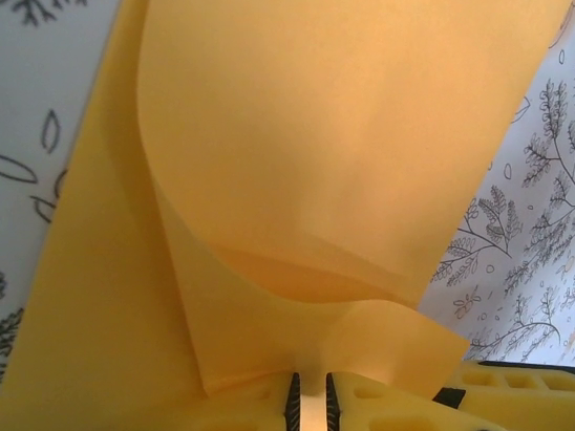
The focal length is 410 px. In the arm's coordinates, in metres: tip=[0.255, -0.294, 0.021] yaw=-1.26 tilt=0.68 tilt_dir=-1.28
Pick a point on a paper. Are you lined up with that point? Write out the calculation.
Paper: at (103, 353)
Going straight down, the gripper lands at: (311, 387)
Error right in the image ≈ -0.038 m
Error up in the image ≈ 0.028 m
Image right, in the arm's axes = (cos(yaw), sin(yaw)) = (cos(-1.26), sin(-1.26)) = (0.306, -0.952)
Image up, in the arm's axes = (-sin(yaw), cos(yaw)) = (0.952, 0.306)
Move = error right × image right + error up × image up = -0.038 × (0.306, -0.952) + 0.028 × (0.952, 0.306) = (0.015, 0.045) m
New position = tip + move = (0.255, -0.294) + (0.015, 0.045) = (0.270, -0.249) m
Length of the move = √(0.015² + 0.045²) = 0.047 m
Lined up (within 0.02 m)? 0.047 ≥ 0.02, so no
